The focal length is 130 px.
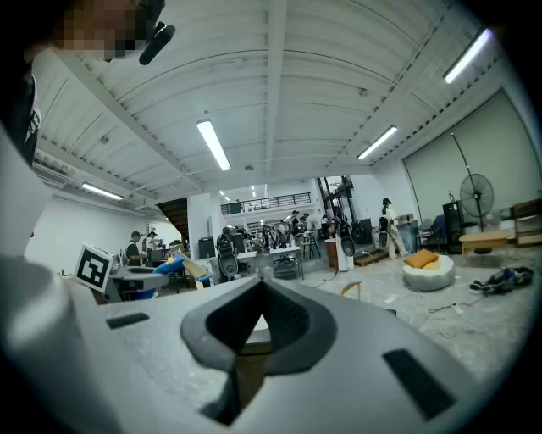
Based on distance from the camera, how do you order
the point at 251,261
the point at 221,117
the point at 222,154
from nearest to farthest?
the point at 221,117, the point at 222,154, the point at 251,261

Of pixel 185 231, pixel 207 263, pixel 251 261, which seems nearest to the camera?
pixel 207 263

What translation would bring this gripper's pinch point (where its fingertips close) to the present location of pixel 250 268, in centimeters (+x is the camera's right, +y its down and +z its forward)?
(-39.2, 132.9, 314.6)

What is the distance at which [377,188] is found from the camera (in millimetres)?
3640

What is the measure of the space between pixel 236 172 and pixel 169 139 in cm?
175.9

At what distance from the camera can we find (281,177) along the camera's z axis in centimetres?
345.4

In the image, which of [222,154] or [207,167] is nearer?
[222,154]

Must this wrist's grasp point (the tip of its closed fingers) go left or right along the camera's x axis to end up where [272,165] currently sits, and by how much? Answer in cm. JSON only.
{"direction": "right", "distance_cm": 18.5}

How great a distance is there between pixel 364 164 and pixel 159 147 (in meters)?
5.50

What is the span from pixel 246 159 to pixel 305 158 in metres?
1.45

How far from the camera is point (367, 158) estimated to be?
3116 mm

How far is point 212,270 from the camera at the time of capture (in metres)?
2.68

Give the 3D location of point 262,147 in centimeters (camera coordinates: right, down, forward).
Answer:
(-4.5, -137.9, 235.6)

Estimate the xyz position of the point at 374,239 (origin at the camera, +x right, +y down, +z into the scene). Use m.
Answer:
(3.499, 0.737, 3.317)

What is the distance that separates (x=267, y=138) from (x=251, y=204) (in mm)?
3867

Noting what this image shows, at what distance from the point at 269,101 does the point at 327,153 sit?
6.984 ft

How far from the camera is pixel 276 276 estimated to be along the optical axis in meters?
3.13

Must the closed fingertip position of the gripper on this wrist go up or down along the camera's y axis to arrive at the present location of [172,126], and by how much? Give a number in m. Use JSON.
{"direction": "up", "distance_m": 1.391}

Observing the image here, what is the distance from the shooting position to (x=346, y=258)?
270.6cm

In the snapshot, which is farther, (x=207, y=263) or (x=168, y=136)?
(x=207, y=263)

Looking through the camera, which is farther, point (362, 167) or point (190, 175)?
point (362, 167)

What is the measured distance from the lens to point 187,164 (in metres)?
2.43

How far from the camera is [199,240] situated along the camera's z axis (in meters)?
3.35

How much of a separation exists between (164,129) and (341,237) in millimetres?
4042

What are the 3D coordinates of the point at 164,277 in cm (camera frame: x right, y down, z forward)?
(-23.0, 14.0, 23.2)

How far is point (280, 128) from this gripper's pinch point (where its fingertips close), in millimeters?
2408

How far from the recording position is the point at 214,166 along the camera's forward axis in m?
2.72
